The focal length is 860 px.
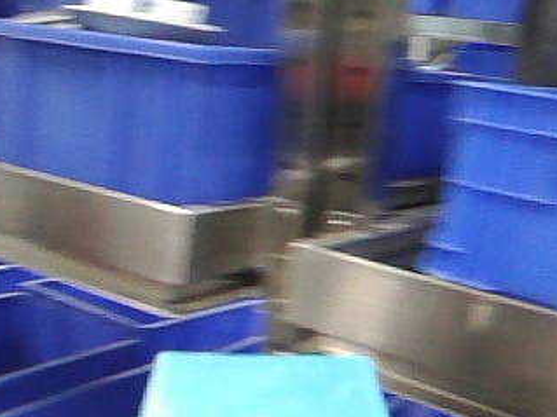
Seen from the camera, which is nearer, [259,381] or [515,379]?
[259,381]

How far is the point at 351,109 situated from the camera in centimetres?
85.9

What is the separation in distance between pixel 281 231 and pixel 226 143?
103 millimetres

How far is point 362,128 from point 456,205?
0.556ft

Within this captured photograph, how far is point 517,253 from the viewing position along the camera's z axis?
2.284 ft

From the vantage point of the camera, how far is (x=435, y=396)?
70.8 cm

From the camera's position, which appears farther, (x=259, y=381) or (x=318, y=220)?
(x=318, y=220)

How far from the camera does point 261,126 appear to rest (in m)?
0.861

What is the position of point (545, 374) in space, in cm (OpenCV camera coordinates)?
(20.2, 12.6, 65.6)

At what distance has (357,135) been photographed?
875 millimetres

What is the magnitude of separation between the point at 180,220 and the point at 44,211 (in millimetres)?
189

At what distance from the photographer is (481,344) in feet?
2.230

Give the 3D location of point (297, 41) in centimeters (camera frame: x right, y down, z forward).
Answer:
(1.8, -15.8, 83.2)

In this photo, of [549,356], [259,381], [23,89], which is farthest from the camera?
[23,89]

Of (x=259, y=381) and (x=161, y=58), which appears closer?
(x=259, y=381)

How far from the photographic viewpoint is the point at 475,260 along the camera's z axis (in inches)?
28.52

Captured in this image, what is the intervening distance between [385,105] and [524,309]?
0.946 feet

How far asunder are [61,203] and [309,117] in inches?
10.73

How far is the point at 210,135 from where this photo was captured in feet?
2.737

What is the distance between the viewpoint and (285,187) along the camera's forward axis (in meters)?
0.858

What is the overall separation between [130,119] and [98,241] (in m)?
0.129

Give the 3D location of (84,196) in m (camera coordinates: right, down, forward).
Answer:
(-0.197, -0.012, 0.875)

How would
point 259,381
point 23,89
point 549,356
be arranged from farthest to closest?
point 23,89 > point 549,356 > point 259,381
